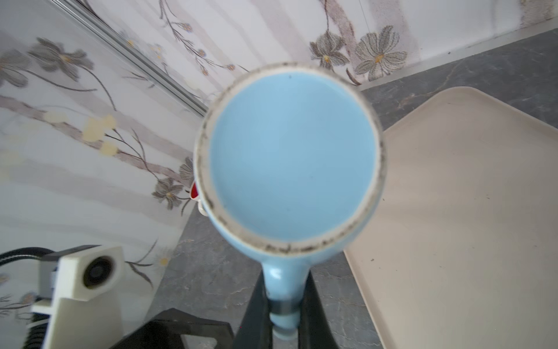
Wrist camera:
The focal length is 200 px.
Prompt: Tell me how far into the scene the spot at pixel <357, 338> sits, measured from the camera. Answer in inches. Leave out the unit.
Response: 9.5

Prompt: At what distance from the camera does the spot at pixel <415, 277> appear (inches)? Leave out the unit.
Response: 9.2

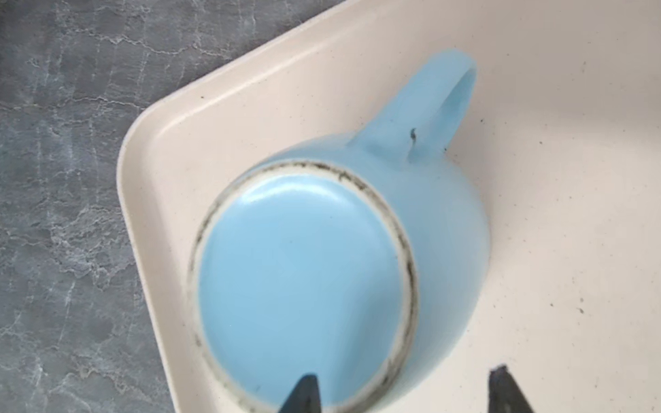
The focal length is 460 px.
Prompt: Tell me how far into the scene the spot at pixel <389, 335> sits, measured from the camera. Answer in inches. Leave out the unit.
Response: 3.8

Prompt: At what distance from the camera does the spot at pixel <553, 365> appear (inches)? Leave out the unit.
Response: 7.2

